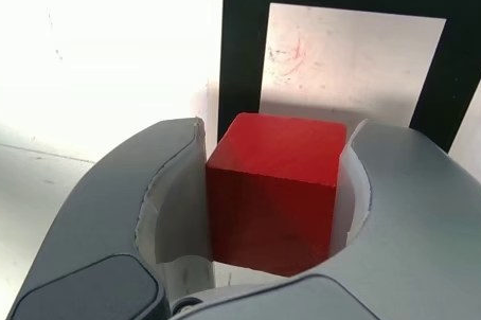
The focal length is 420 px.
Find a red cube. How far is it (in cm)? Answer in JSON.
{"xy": [266, 213], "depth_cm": 11.8}
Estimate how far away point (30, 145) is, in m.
0.232
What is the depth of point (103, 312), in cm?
6.6
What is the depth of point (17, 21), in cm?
18.8
